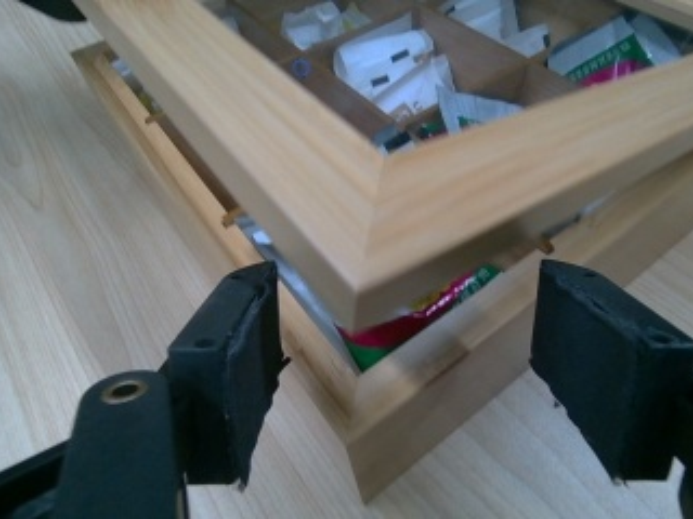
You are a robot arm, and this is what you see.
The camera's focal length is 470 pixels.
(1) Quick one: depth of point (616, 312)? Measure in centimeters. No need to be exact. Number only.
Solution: 7
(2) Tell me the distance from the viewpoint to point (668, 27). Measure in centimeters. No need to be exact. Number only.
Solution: 20
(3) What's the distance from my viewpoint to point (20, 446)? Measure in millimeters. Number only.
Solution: 191
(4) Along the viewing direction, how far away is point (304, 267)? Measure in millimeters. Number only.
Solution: 87
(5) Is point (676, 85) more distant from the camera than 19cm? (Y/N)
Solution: N
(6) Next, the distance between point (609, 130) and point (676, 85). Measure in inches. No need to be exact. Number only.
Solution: 2
